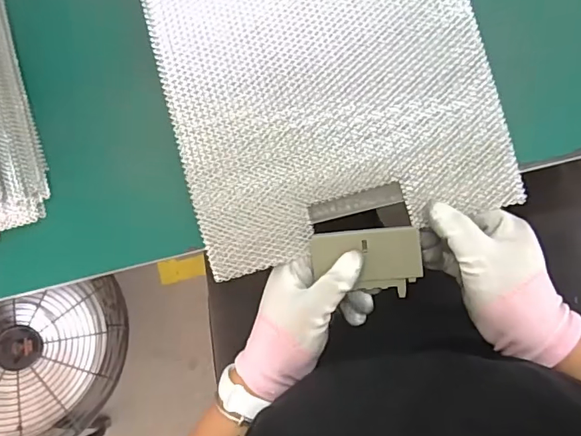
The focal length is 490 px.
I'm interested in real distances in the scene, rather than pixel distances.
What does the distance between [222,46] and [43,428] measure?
2.799 ft

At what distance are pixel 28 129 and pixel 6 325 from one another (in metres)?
0.61

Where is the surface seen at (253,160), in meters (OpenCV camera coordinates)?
(-0.030, -0.046, 0.391)

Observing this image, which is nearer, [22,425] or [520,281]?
[520,281]

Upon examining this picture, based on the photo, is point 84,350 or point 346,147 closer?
point 346,147

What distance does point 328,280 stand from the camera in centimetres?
38.2

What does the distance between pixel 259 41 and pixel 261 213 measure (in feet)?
0.46

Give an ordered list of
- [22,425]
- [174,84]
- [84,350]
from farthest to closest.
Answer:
1. [84,350]
2. [22,425]
3. [174,84]

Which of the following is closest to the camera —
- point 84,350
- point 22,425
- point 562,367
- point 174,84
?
point 562,367

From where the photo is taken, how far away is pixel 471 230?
1.170 feet

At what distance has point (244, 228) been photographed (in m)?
0.39

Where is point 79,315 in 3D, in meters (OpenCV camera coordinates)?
(-0.422, 0.194, 0.977)

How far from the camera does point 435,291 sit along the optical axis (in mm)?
418

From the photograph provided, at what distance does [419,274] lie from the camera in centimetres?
38.8

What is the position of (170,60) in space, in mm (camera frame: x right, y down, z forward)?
(-95, -125, 390)

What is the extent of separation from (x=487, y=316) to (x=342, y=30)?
9.71 inches

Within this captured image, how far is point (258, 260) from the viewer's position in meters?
0.40

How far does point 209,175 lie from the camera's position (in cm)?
38.6

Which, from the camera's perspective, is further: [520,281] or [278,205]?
[278,205]

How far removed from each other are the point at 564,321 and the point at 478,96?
0.580 feet

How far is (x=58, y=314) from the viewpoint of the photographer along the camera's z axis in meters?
0.95

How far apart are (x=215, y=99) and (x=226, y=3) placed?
0.266 ft

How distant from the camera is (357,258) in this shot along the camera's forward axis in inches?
15.12
